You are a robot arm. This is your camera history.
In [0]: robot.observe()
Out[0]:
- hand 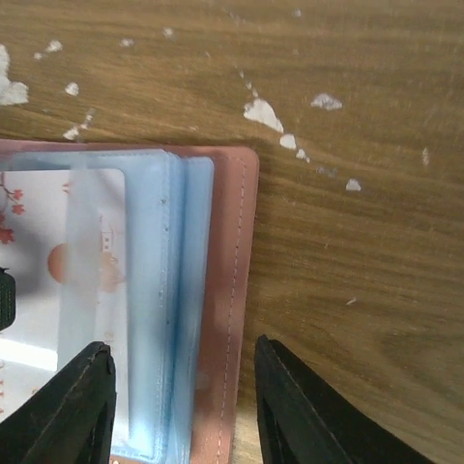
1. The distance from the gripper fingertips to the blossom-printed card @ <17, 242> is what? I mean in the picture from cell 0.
Estimated at 2.5 inches.
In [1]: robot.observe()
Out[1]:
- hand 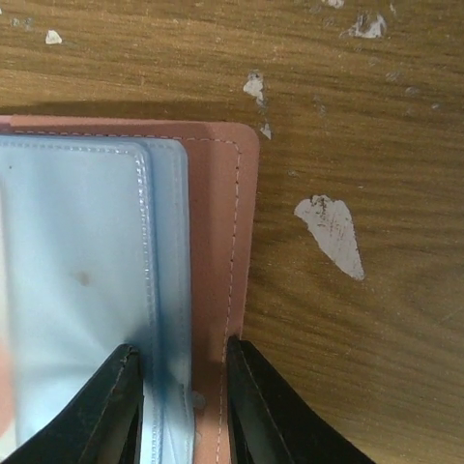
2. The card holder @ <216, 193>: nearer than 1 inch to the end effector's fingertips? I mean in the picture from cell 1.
no
